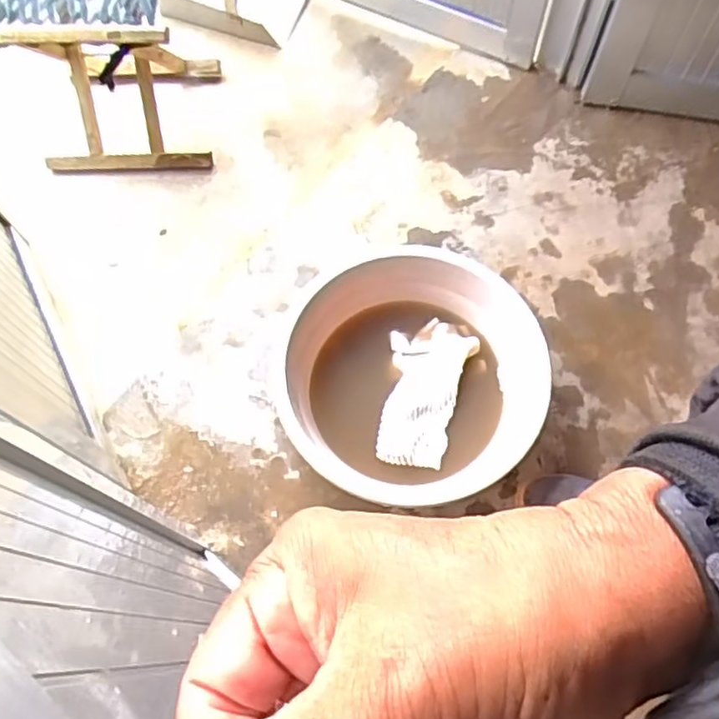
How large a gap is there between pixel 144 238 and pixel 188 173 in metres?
0.154

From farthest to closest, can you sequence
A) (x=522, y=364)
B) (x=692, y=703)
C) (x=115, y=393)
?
(x=115, y=393) > (x=522, y=364) > (x=692, y=703)

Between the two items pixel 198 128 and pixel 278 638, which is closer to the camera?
pixel 278 638

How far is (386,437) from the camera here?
96.3 centimetres

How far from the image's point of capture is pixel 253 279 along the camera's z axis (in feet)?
3.695

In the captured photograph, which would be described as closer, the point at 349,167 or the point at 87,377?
the point at 87,377

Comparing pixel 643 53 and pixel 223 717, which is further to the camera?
pixel 643 53

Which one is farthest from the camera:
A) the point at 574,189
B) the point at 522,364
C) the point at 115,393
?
the point at 574,189

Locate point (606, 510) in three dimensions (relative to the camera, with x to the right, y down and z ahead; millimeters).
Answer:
(57, 35, 154)

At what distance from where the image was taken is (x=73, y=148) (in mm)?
1211

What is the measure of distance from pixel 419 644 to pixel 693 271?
1148mm

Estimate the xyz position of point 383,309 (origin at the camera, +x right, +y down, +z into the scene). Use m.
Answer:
(0.037, -0.079, 1.050)

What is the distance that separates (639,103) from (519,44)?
250 millimetres

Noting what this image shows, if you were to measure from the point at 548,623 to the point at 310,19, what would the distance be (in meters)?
1.412

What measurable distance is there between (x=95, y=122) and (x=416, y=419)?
31.29 inches

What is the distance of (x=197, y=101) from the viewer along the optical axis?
1284 millimetres

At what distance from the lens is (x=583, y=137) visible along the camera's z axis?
123.0cm

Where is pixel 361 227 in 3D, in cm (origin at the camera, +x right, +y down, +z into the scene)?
(0.3, -22.8, 115.1)

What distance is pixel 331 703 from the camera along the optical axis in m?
0.133

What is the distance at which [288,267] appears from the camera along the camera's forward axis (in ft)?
3.696

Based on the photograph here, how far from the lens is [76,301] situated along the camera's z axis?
1.137 metres

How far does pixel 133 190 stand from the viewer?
3.972ft

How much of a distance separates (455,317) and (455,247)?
170 millimetres
